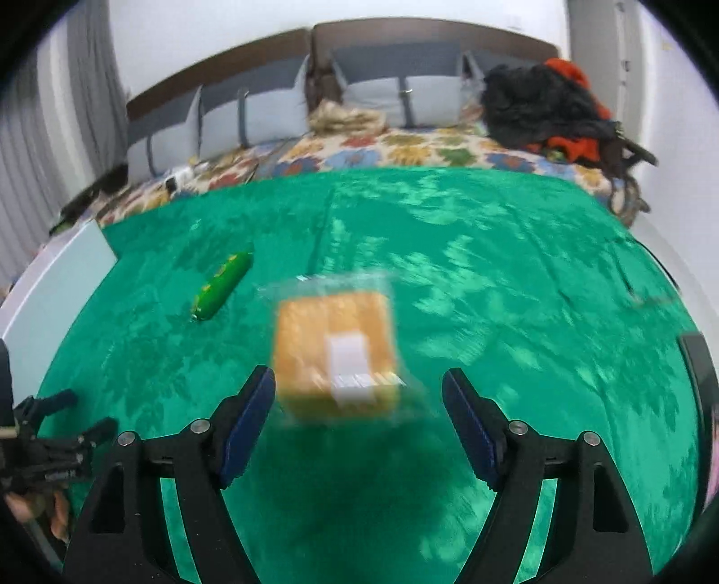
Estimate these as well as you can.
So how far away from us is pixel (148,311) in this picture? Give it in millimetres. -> 266mm
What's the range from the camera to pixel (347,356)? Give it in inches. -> 5.7in
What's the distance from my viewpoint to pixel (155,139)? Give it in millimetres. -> 1019mm
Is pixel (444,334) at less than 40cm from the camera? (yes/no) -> yes
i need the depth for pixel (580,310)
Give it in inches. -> 7.9in
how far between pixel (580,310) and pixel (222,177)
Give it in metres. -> 1.008m
